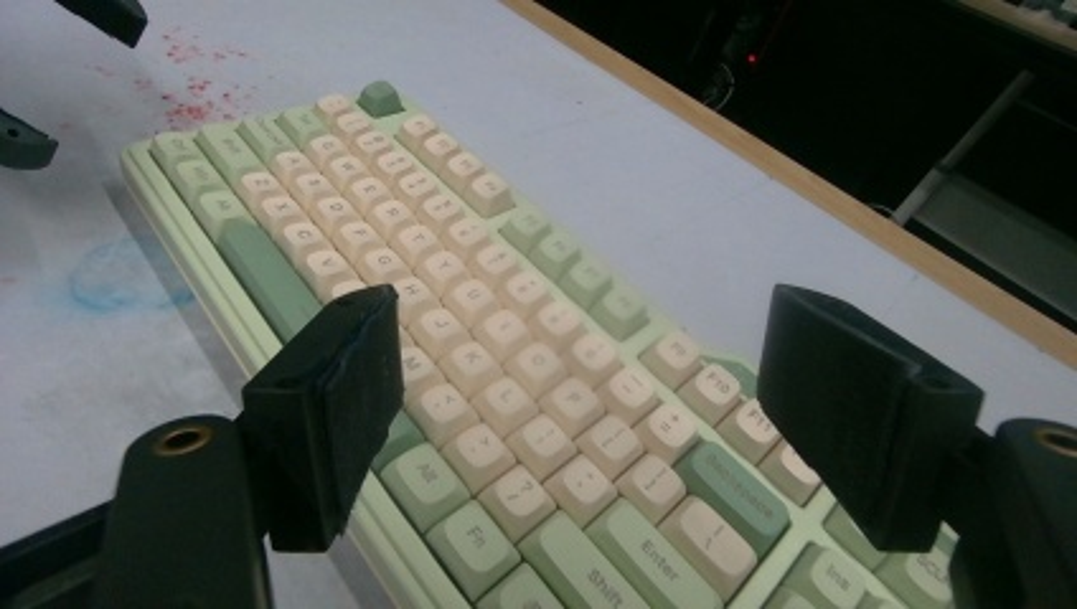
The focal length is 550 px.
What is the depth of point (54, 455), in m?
0.17
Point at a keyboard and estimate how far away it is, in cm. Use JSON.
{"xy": [588, 480], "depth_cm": 17.0}
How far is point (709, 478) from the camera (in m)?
0.18
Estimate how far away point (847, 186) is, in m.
1.56
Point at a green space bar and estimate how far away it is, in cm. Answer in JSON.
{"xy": [283, 298], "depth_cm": 19.6}
